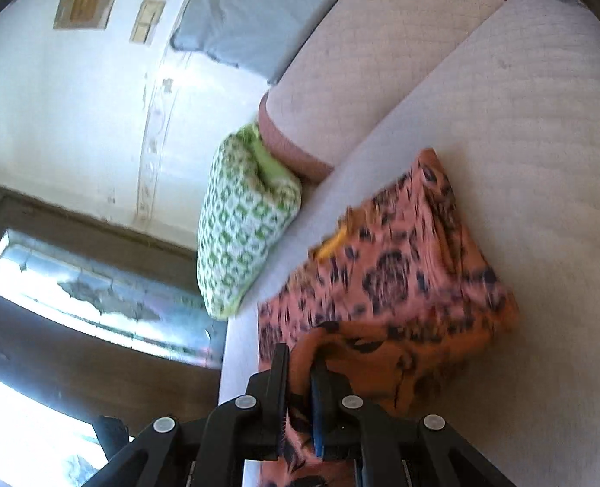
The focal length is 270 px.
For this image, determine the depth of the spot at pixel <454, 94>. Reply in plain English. The depth of the spot at pixel <454, 94> is 31.6 cm.
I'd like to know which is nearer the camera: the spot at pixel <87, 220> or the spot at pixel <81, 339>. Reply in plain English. The spot at pixel <87, 220> and the spot at pixel <81, 339> differ in depth, and the closer of them is the spot at pixel <81, 339>.
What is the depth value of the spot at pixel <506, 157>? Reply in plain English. The distance from the camera to the spot at pixel <506, 157> comes out to 21.5 cm.
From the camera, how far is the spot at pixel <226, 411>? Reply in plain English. From the look of it, the spot at pixel <226, 411> is 6.6 cm from the camera.
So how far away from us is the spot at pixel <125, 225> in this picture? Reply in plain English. The spot at pixel <125, 225> has a depth from the camera of 121.9 cm.
